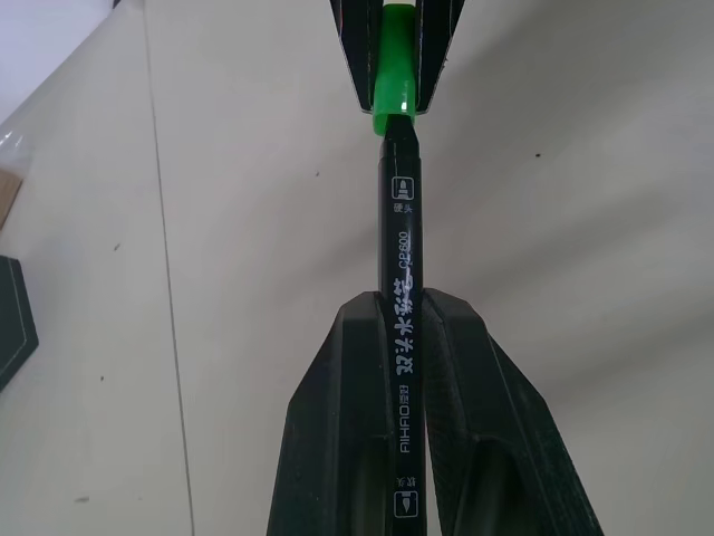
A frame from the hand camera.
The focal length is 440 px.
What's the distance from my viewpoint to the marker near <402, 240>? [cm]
The marker near <402, 240> sits about 9.6 cm away.
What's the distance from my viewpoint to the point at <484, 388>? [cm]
The point at <484, 388> sits about 6.6 cm away.
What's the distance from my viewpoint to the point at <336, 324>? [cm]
The point at <336, 324> sits about 8.0 cm away.
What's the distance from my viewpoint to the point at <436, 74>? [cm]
The point at <436, 74> sits about 10.7 cm away.
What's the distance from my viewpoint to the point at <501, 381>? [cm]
The point at <501, 381> sits about 6.7 cm away.
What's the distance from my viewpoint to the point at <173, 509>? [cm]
The point at <173, 509> sits about 23.6 cm away.
